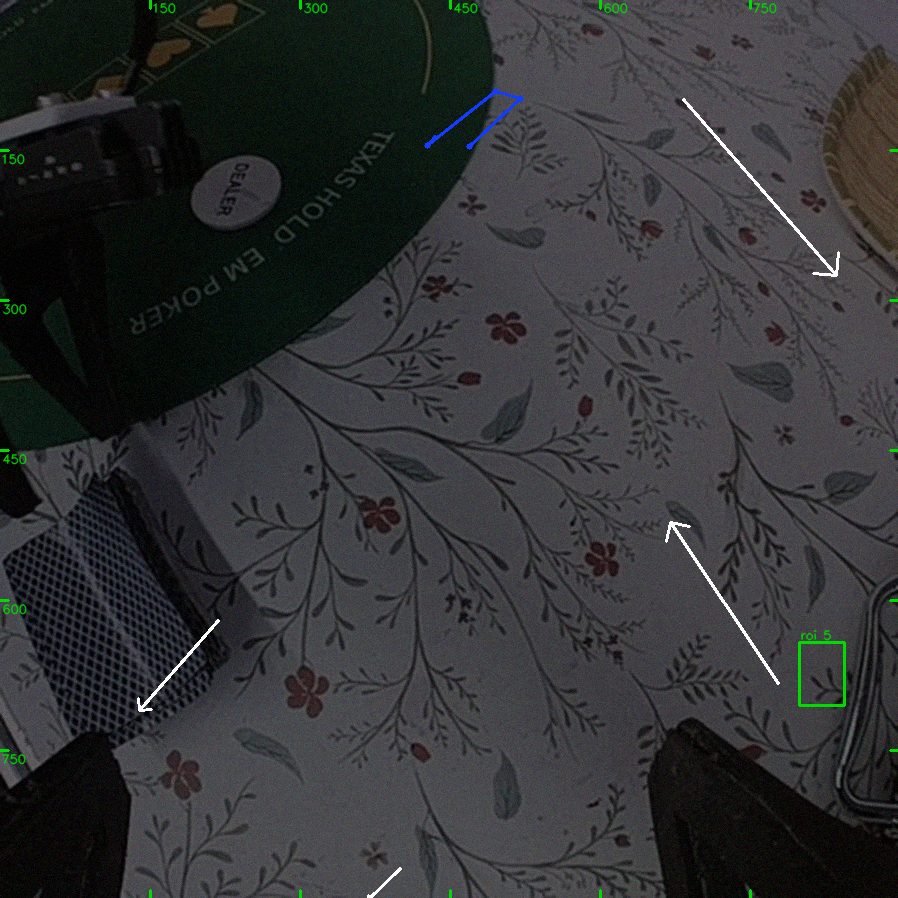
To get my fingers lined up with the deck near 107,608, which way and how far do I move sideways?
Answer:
Left 10 cm
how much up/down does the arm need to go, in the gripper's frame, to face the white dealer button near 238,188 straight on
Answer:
Up 8 cm
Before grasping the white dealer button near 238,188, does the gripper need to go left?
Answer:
Yes
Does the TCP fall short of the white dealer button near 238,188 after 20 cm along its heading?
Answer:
Yes
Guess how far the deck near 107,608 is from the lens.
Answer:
About 21 cm
